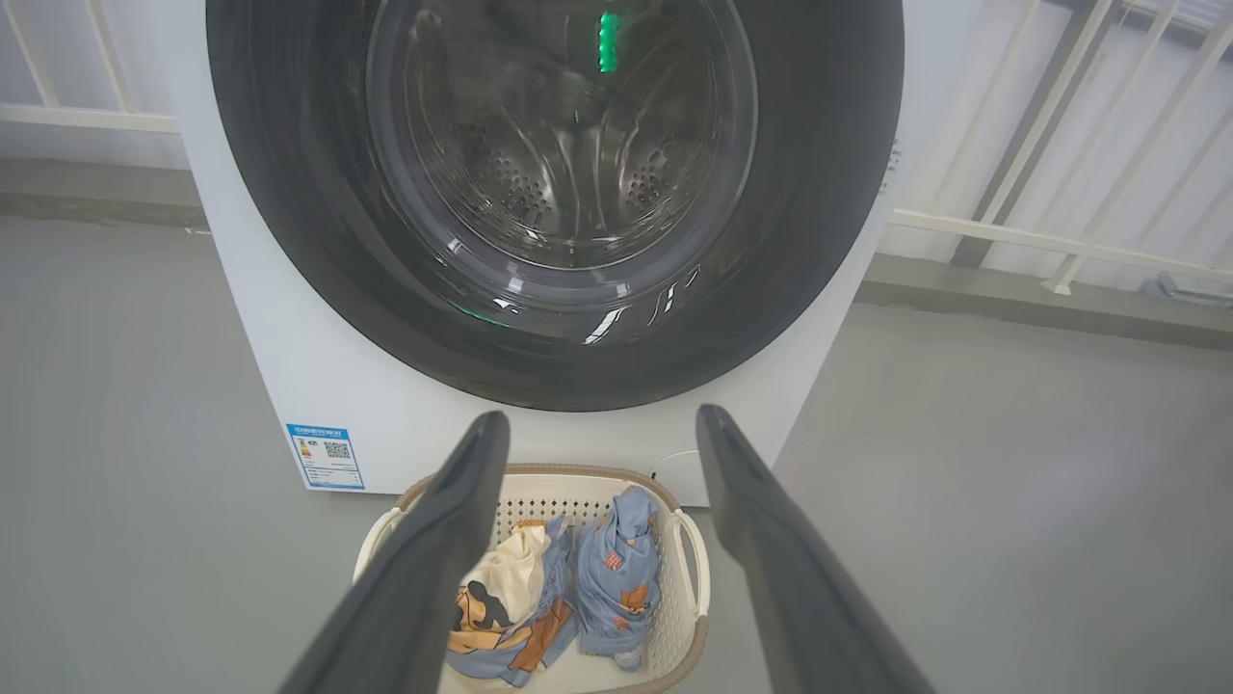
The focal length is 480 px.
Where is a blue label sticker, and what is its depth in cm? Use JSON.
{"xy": [323, 446], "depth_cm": 52.8}
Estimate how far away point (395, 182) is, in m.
0.381
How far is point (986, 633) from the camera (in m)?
0.547
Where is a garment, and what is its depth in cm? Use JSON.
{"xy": [614, 560], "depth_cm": 44.6}
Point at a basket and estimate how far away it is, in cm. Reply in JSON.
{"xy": [545, 490], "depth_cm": 51.9}
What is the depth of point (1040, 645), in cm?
54.1
